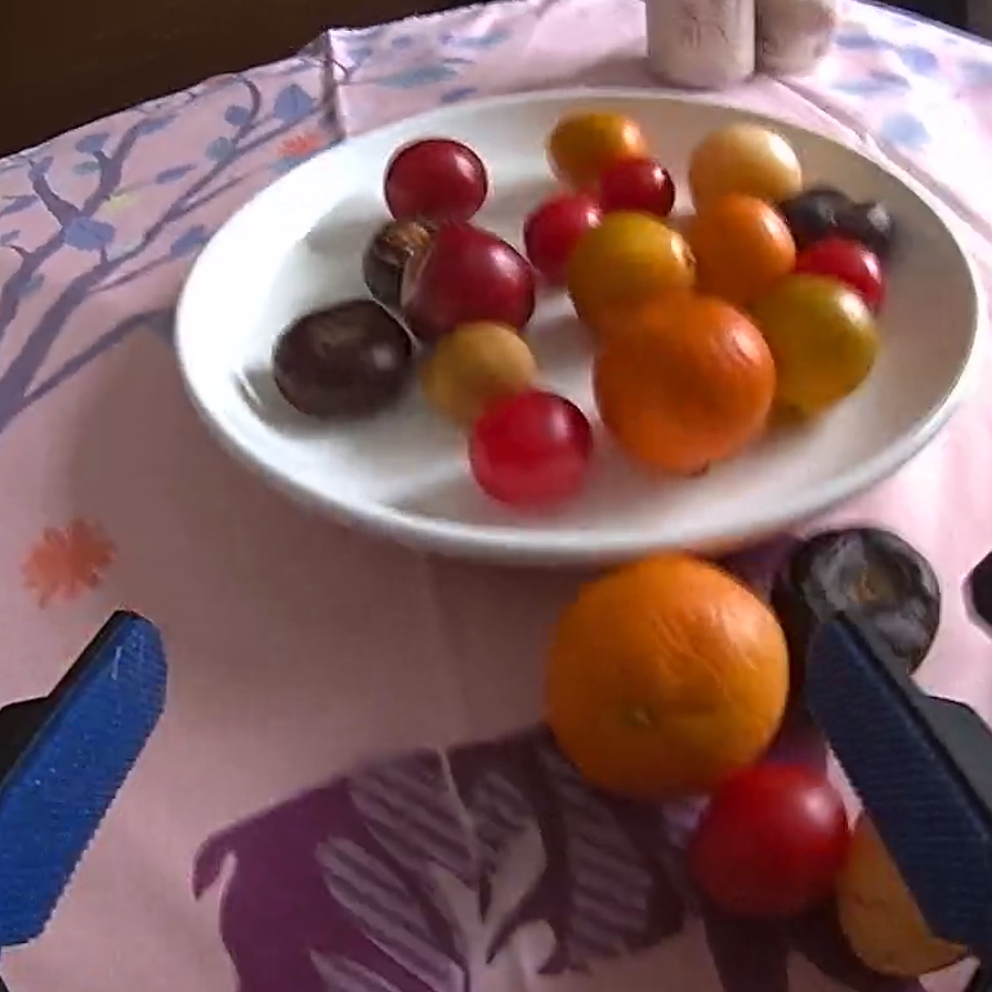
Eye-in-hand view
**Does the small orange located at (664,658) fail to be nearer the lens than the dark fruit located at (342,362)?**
no

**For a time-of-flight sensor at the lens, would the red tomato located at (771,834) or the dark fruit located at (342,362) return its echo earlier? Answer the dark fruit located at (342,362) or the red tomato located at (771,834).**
the red tomato

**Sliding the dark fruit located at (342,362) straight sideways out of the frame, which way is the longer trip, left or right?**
right

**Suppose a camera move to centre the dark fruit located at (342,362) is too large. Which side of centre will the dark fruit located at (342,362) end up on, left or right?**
right

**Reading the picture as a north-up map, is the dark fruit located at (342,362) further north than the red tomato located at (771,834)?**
yes

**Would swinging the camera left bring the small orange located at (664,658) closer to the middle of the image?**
no

